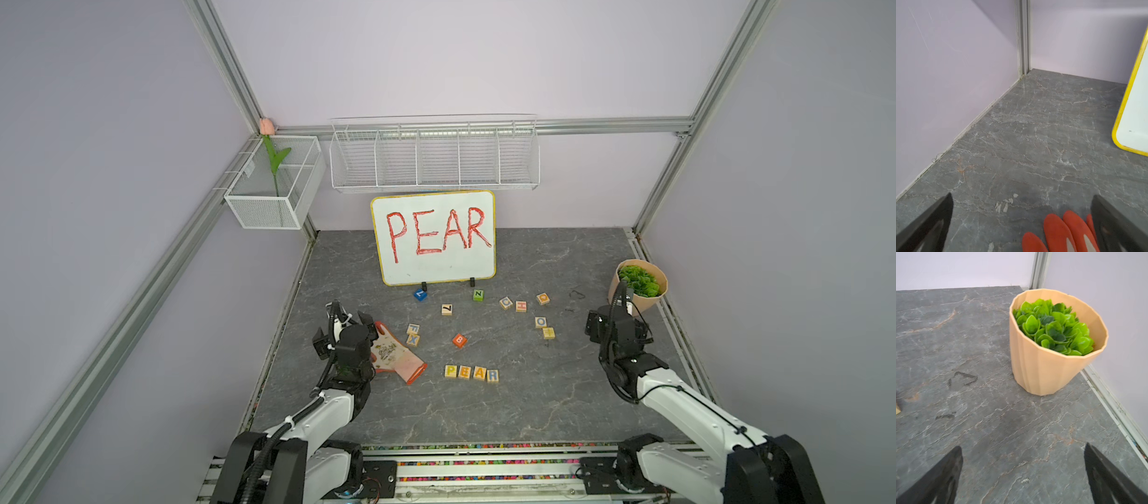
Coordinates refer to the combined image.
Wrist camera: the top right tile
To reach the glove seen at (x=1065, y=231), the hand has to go right.
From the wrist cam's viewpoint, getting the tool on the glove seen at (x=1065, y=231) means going down.
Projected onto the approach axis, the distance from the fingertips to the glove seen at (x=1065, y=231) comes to 2.9 cm.
